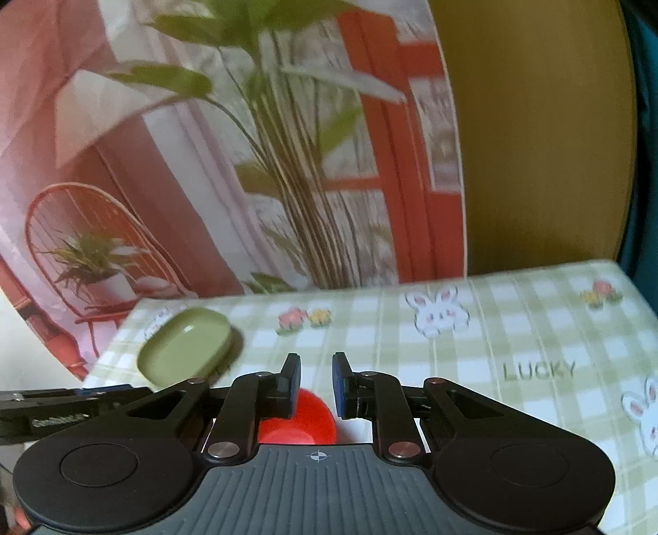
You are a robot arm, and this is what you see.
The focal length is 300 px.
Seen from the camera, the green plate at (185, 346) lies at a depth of 0.453m.
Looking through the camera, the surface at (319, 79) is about 0.305m away.
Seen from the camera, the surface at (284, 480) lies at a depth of 0.048m.
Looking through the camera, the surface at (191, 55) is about 0.287m away.
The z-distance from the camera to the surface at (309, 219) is 0.450m.
